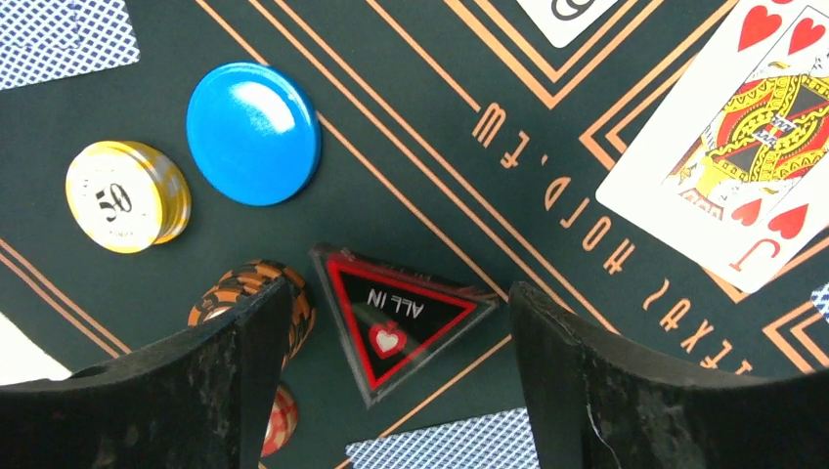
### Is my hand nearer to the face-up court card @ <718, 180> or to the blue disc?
The blue disc

